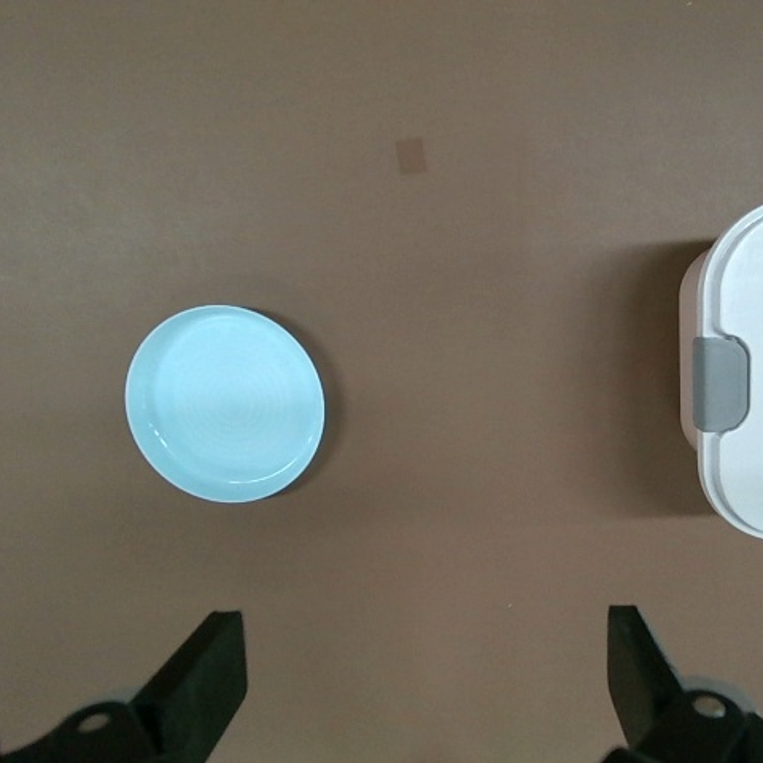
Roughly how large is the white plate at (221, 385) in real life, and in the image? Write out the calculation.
Actual size: about 18.6 cm
Edge pixels: (126, 403), (323, 403)
Size in pixels = 323 - 126 = 197 px
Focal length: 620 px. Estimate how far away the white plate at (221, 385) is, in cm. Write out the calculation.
Depth = focal length * actual size / size in pixels = 620 * 18.6 / 197 = 58.5 cm
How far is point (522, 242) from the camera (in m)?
0.550
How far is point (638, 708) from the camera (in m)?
0.121
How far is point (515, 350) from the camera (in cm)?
56.7
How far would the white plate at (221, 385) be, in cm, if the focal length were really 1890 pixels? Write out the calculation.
Depth = focal length * actual size / size in pixels = 1890 * 18.6 / 197 = 178.4 cm
